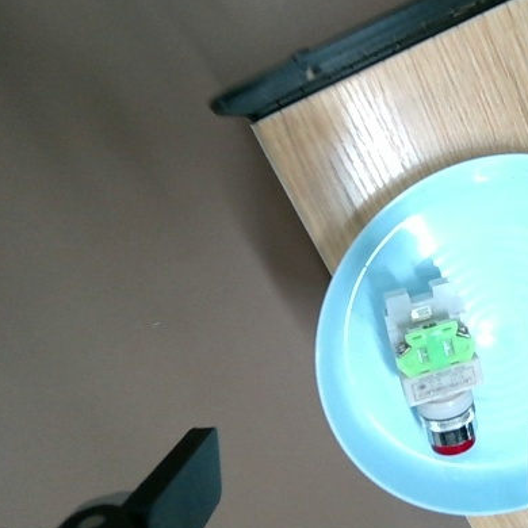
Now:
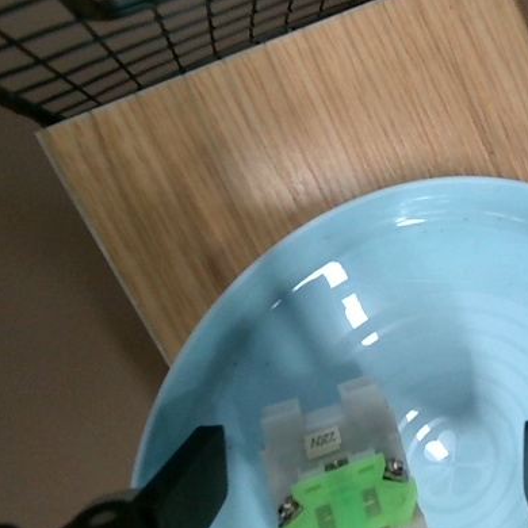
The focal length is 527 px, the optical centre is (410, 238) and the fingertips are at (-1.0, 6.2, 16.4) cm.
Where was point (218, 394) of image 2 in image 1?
[359, 284]
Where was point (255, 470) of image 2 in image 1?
[382, 326]
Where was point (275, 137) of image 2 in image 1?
[390, 124]
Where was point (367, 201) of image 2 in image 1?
[449, 170]
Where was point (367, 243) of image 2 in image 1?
[449, 194]
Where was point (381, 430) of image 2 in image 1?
[455, 308]
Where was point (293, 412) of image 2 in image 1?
[404, 295]
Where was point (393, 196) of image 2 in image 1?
[465, 167]
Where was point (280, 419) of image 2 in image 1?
[397, 299]
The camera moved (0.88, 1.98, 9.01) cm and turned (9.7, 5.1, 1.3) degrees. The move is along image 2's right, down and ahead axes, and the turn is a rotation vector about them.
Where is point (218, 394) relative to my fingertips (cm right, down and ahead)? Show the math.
In image 1: (359, 284)
Lens distortion: small
With the camera's turn undone = (359, 284) rotated by (-9.7, -5.1, -1.3) degrees = (311, 379)
Parallax in x = 311 - 218 = 93 px
Pixels from centre = 311 - 410 = -99 px
Depth = (focal length · move right - pixels from centre · move ahead) / parallax = (527 · 0.88 - (-99) · 9.01) / 93 = (463.76 - (-891.99)) / 93 = 1355.75 / 93 = 14.6 cm
Right of the camera = (x - centre x) · depth / focal length = (218 - 410) · 14.6 / 527 = -5.3 cm
Down from the camera = (y - centre y) · depth / focal length = (394 - 238) · 14.6 / 527 = 4.3 cm
Offset = (right, down, depth) - fingertips = (-5.3, 4.3, 14.6) - (-1.0, 6.2, 16.4) = (-4.3, -1.9, -1.8) cm
Would the fingertips close on that exact spot? no
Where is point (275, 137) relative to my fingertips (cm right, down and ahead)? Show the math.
In image 1: (390, 124)
Lens distortion: small
With the camera's turn undone = (390, 124) rotated by (-9.7, -5.1, -1.3) degrees = (342, 215)
Parallax in y = 215 - 137 = 78 px
Pixels from centre = 215 - 238 = -23 px
Depth = (focal length · move down - pixels from centre · move ahead) / parallax = (527 · 1.98 - (-23) · 9.01) / 78 = (1043.46 - (-207.23)) / 78 = 1250.69 / 78 = 16.0 cm
Right of the camera = (x - centre x) · depth / focal length = (275 - 410) · 16.0 / 527 = -4.1 cm
Down from the camera = (y - centre y) · depth / focal length = (137 - 238) · 16.0 / 527 = -3.1 cm
Offset = (right, down, depth) - fingertips = (-4.1, -3.1, 16.0) - (-1.0, 6.2, 16.4) = (-3.1, -9.3, -0.4) cm
Would the fingertips close on that exact spot? no
